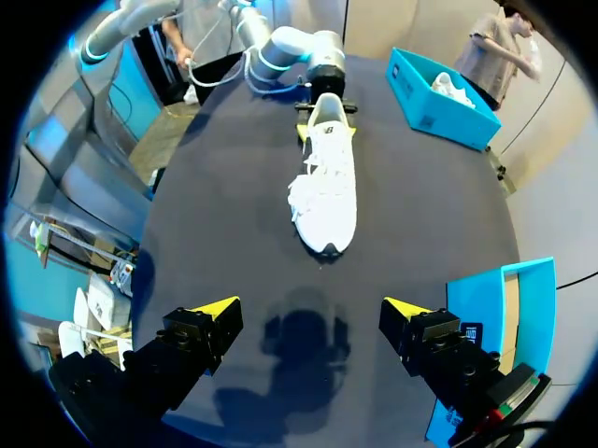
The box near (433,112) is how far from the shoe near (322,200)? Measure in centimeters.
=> 40.4
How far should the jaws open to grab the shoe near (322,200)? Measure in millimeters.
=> 92
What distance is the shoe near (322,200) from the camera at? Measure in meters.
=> 0.289
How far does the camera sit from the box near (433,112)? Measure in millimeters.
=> 372
